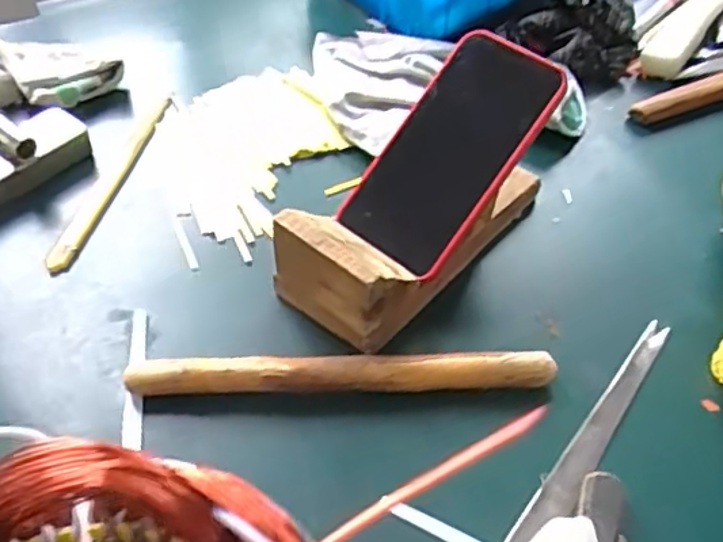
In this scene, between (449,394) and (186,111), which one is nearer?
(449,394)

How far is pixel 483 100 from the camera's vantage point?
1.635ft

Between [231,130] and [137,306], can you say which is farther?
[231,130]

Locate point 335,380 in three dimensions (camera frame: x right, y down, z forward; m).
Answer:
(-0.015, 0.063, 0.444)

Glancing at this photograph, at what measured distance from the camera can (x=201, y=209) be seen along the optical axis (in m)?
0.551

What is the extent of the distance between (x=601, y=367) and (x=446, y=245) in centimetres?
12.0

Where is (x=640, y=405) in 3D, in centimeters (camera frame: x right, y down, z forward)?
(16.6, 8.0, 46.1)

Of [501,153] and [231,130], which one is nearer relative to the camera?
[501,153]

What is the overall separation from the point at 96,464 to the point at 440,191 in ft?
1.041

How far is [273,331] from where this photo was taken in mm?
503

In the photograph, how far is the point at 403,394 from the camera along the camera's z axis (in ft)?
1.483

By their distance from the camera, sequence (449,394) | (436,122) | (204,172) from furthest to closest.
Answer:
1. (204,172)
2. (436,122)
3. (449,394)

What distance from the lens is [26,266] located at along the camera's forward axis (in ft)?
1.673

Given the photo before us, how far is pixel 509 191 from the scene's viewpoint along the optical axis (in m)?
0.551

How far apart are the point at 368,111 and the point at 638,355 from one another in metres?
0.280

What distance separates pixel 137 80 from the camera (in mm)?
670

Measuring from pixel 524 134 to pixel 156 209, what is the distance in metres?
0.259

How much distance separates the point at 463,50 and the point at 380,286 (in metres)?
0.184

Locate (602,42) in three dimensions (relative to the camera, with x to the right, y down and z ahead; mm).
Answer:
(215, -204, 691)

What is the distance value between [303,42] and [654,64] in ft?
1.083

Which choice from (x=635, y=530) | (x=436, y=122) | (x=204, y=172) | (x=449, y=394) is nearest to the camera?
(x=635, y=530)

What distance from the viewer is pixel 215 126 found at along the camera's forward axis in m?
0.613

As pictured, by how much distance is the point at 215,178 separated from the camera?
1.865 ft
